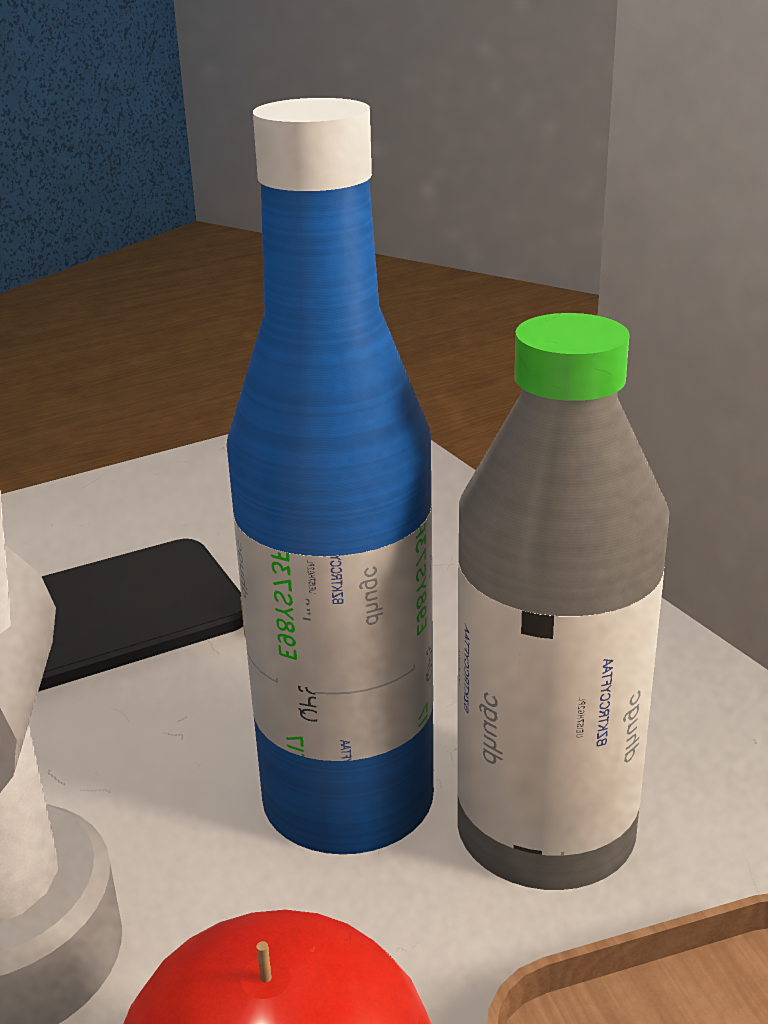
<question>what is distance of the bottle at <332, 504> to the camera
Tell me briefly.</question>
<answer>Roughly 33.4cm.</answer>
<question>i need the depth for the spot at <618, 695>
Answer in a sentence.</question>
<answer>The depth is 35.0cm.</answer>
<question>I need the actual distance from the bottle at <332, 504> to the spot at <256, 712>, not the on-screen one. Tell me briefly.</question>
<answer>Best guess: 9.3cm.</answer>
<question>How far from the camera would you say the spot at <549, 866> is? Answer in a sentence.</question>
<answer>It's about 37.8cm away.</answer>
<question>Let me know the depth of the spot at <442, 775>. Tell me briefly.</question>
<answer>Approximately 43.1cm.</answer>
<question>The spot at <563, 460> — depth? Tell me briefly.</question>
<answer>Around 32.2cm.</answer>
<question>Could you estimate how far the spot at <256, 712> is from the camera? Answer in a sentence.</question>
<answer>The depth is 39.2cm.</answer>
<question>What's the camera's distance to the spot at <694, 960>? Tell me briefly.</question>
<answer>35.5cm or so.</answer>
